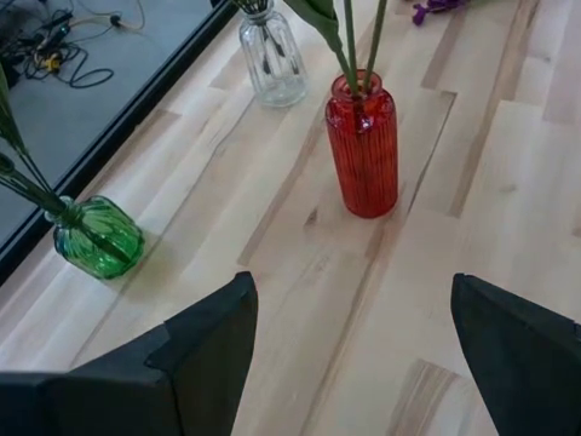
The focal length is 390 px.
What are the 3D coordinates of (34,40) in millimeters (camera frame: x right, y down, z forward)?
(-1593, -1107, 2564)

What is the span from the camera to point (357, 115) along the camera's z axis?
0.27 metres

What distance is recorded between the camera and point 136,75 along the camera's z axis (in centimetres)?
213.1

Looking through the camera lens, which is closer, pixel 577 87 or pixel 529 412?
pixel 529 412

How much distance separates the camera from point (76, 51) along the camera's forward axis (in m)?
2.41

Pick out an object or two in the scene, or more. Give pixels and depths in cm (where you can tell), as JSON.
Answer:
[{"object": "clear vase", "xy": [269, 55]}, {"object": "red vase", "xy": [362, 143], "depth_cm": 28.3}, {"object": "green vase", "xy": [99, 236], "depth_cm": 36.7}, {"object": "counter", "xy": [559, 182], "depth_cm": 33.0}]

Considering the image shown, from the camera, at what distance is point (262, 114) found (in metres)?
0.47

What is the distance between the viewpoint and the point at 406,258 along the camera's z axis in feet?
1.08

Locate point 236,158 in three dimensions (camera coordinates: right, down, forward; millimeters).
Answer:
(-59, -67, 443)

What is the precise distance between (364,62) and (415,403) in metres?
0.38

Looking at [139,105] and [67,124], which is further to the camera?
[67,124]

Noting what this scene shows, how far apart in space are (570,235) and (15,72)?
288.1 centimetres

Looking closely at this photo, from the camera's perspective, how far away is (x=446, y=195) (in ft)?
1.16

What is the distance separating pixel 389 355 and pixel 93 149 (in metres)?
0.41

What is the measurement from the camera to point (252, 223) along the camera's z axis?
0.39 metres

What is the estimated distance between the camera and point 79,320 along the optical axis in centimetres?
37.9

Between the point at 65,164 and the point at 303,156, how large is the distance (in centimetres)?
180.9
